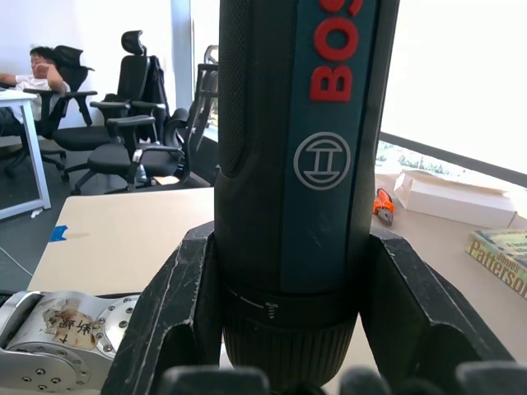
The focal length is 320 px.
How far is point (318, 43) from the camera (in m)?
0.057
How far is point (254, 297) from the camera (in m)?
0.074
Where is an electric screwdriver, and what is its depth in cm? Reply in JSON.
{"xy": [305, 65], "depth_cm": 5.8}
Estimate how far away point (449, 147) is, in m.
0.880
